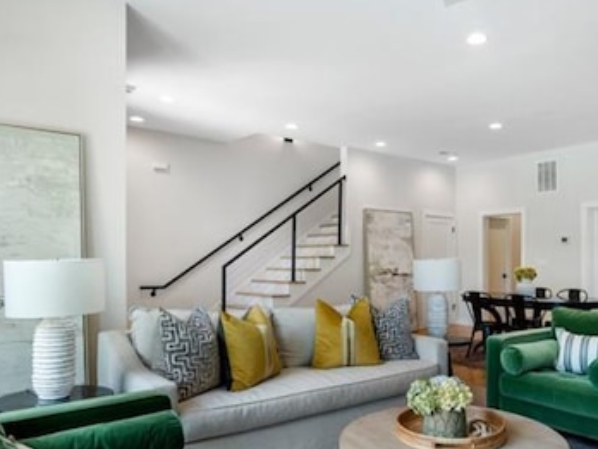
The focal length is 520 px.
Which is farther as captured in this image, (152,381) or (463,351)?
(463,351)

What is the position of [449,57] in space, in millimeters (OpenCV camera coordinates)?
(1267, -1379, 4271)

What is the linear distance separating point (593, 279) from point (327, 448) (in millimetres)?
5519

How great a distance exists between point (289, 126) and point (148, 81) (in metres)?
1.98

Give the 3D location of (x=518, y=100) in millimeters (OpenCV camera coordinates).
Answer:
(2312, -1301, 5241)

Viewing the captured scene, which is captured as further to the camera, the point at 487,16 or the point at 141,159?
the point at 141,159

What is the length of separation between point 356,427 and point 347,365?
101 centimetres

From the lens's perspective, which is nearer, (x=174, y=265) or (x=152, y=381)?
(x=152, y=381)

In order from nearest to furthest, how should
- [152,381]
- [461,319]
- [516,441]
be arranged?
1. [516,441]
2. [152,381]
3. [461,319]

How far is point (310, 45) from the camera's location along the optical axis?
13.9 ft

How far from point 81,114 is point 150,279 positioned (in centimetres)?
372

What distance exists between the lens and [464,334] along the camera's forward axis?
7.76m

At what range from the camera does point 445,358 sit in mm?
3642

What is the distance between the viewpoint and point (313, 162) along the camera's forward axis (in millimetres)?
8363

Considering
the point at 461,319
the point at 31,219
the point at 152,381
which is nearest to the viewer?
the point at 152,381

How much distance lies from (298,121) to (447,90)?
6.79 ft

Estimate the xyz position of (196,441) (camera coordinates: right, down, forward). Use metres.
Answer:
(-0.51, 1.11, 2.70)

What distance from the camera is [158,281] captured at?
6993mm

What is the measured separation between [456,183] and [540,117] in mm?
3137

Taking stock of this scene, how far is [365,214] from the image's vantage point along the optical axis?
7733 millimetres

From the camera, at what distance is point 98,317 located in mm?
3481

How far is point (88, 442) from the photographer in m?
1.91

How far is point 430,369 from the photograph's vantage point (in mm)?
3493
